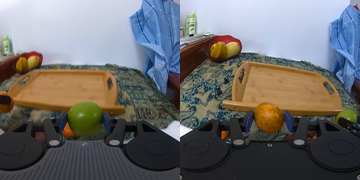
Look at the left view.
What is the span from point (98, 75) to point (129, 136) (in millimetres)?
314

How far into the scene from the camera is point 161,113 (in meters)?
0.251

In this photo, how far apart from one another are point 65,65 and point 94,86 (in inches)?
12.01

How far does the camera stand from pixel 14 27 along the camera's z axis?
2.076 ft

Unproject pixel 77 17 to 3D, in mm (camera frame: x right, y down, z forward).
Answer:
(-84, -526, 619)

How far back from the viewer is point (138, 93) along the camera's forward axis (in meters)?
0.344

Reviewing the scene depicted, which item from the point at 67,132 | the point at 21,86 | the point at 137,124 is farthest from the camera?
the point at 21,86

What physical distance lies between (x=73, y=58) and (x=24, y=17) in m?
0.603

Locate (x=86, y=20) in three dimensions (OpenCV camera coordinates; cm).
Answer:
(-1.7, -50.1, 62.5)

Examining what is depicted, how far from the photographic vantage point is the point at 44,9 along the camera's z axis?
577 mm

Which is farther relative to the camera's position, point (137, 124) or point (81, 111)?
point (81, 111)

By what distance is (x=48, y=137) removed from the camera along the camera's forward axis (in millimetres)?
62

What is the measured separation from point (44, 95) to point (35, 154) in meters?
0.289

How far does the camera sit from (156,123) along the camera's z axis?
221mm

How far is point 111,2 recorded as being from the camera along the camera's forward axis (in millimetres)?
539

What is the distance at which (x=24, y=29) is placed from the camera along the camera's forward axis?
651 mm

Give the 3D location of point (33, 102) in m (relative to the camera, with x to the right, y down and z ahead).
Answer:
(-0.148, 0.033, 0.243)

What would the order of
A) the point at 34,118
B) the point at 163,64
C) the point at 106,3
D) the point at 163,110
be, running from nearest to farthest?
the point at 34,118 < the point at 163,110 < the point at 163,64 < the point at 106,3

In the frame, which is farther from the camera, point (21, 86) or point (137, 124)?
point (21, 86)

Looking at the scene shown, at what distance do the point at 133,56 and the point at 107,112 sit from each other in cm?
64.3

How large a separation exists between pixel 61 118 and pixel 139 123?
0.268 ft

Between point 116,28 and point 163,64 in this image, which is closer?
point 163,64

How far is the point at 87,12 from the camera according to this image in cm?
59.3
